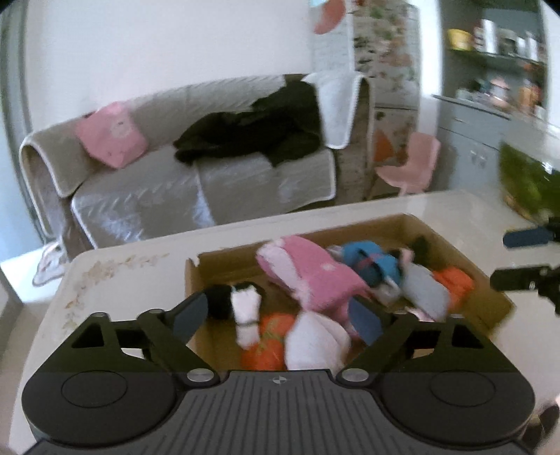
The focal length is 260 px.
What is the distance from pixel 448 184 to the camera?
3.982ft

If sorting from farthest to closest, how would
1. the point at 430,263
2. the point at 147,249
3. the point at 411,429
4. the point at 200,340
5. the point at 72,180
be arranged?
the point at 72,180 > the point at 147,249 > the point at 430,263 > the point at 200,340 > the point at 411,429

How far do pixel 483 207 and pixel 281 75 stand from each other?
1.38 metres

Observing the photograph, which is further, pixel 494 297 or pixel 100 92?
pixel 100 92

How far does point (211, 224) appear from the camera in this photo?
3.489ft

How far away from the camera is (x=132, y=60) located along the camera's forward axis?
1.11 m

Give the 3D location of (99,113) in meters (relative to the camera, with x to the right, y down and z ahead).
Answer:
(-0.938, -0.642, 1.010)

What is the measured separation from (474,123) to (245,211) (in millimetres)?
1201

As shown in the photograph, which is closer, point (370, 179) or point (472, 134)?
point (472, 134)

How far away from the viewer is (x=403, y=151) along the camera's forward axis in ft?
4.62

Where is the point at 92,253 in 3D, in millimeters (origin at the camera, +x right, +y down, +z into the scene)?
(-358, 31, 405)

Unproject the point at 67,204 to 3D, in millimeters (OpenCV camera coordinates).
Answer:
(-932, -144, 859)

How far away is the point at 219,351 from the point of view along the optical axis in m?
0.24

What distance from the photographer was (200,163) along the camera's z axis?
3.326ft

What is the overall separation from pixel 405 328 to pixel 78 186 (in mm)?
1305

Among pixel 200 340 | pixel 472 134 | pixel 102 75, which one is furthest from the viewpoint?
pixel 102 75

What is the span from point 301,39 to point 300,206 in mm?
1176

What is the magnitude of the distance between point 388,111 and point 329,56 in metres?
0.48

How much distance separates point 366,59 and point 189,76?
1008mm

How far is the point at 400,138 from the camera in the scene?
1.36 metres

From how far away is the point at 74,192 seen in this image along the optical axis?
89.1 cm

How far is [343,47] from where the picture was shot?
42.69 inches

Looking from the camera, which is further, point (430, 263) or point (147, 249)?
point (147, 249)
